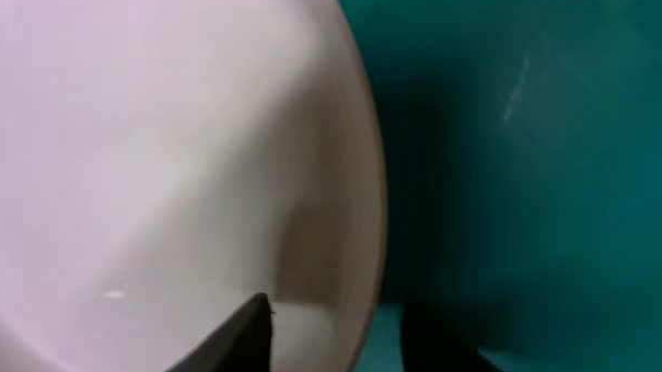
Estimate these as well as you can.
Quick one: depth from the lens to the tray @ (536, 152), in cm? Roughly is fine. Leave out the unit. 8
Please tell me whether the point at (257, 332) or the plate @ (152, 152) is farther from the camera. plate @ (152, 152)
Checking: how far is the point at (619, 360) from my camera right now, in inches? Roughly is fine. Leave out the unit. 3
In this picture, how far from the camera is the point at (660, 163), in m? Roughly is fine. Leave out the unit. 0.08
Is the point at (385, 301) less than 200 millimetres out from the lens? Yes.
